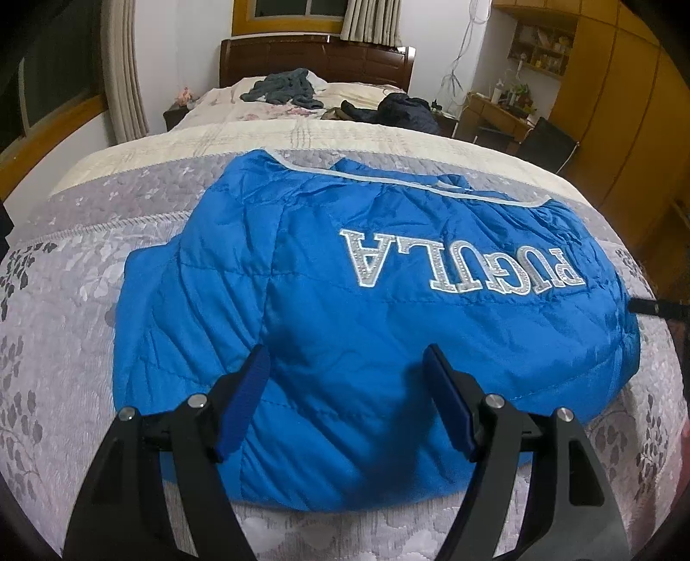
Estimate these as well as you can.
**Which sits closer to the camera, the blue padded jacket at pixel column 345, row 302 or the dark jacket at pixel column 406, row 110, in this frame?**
The blue padded jacket is in front.

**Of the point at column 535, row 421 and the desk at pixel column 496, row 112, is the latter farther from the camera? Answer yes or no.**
Yes.

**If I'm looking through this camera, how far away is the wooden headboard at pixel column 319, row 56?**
About 171.0 cm from the camera.

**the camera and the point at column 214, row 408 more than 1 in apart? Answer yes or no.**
Yes.

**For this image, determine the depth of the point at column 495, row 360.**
Approximately 12.5 cm.

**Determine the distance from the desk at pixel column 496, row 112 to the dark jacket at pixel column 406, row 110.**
My estimate is 204.1 cm.

